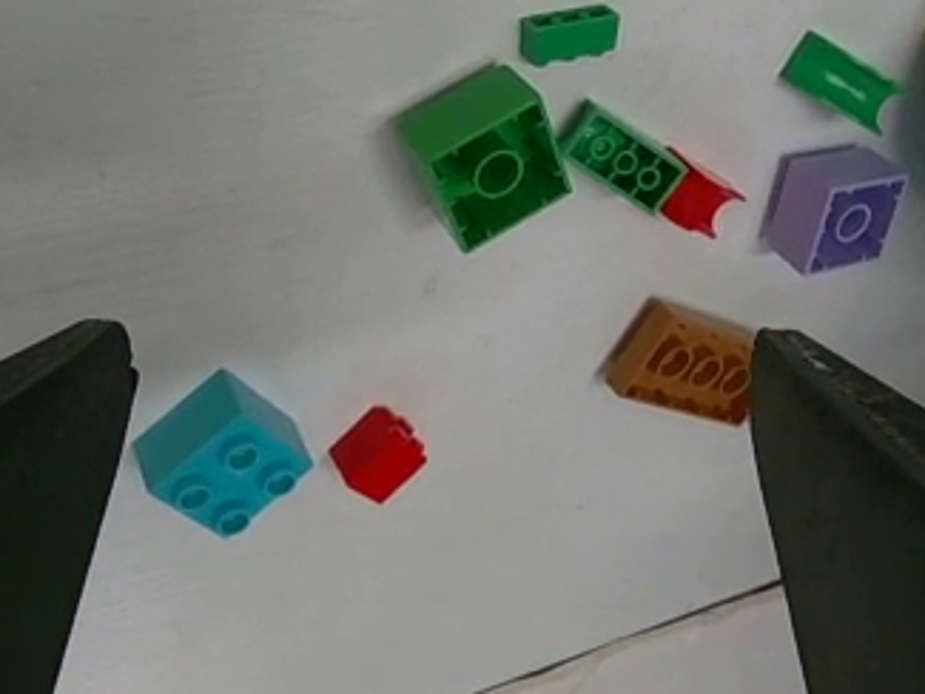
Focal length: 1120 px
### To set a cup down right next to the turquoise brick at pixel (226,450), which side of the image should it go on, left or right?
left

### If air were blown at the purple brick at pixel (832,203) from the photo's middle outward, which way would the purple brick at pixel (832,203) be pushed, left or right?
right

### Using pixel coordinates with the origin at the top-left corner, does the turquoise brick at pixel (226,450) have a larger x value than the purple brick at pixel (832,203)?
no

